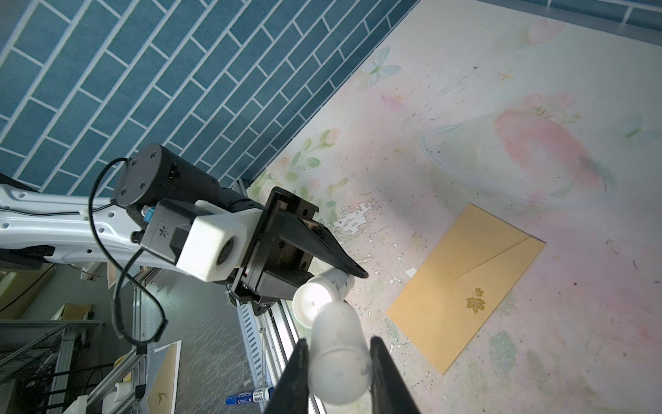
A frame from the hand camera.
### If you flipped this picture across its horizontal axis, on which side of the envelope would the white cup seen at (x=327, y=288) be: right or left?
left

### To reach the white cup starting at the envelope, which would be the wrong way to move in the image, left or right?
right

